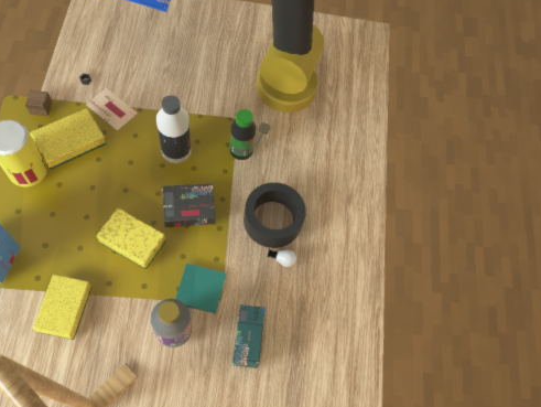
viewer distance to the bulb at (283, 257): 0.960 m.
viewer distance to the bottle at (173, 130): 0.951 m.
point-to-point distance the bottle at (173, 130)–the bulb at (283, 257): 0.288 m.
depth at the spot at (234, 363): 0.879 m.
the spot at (234, 363) distance from the spot at (75, 151): 0.478 m.
distance from camera to the spot at (517, 108): 2.303 m.
point-to-point distance the spot at (95, 94)–the spot at (35, 152): 0.202 m.
measured depth of the spot at (228, 375): 0.893 m.
